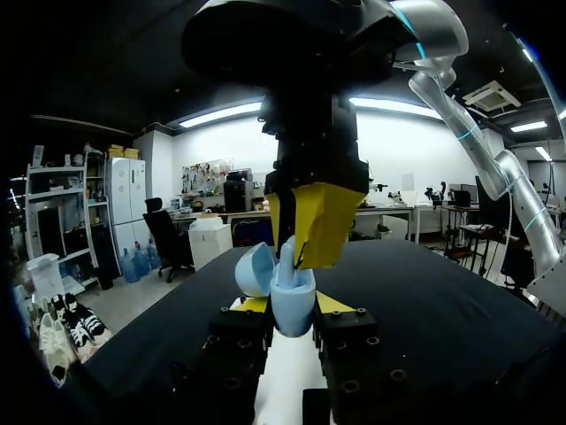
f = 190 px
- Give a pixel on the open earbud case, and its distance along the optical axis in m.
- (294, 310), 0.09 metres
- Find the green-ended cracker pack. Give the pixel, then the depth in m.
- There isn't a green-ended cracker pack in this view.
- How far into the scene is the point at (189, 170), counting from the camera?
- 3.15 metres
